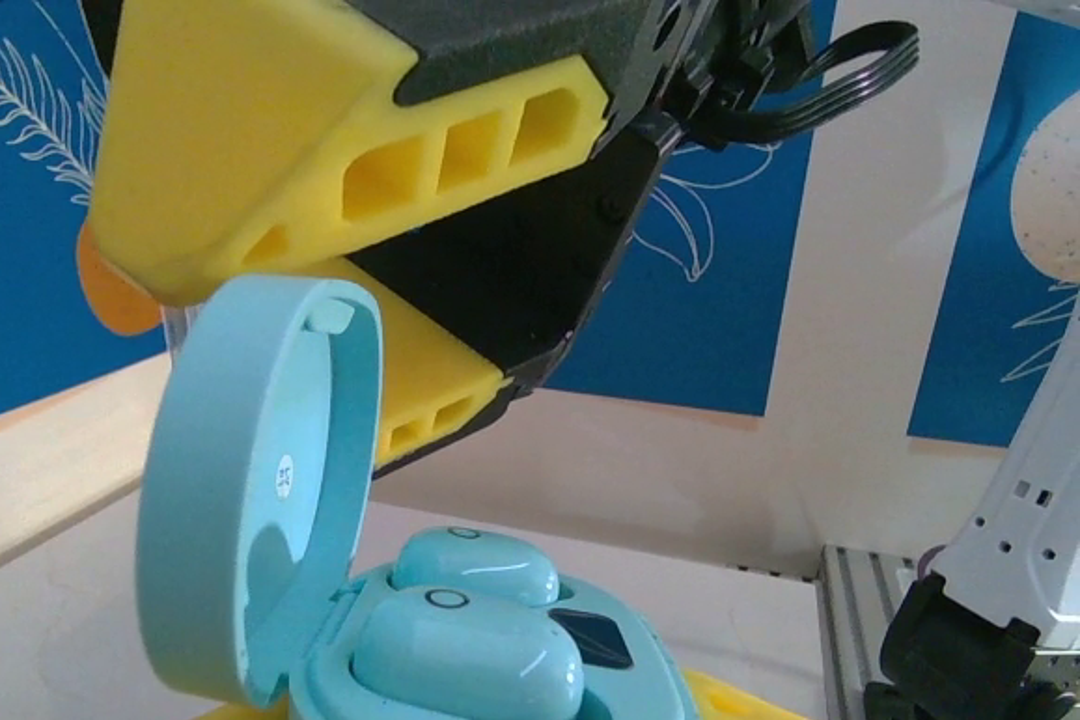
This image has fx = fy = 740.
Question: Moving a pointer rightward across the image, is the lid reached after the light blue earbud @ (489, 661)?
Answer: no

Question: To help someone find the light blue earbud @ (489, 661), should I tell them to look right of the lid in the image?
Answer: yes

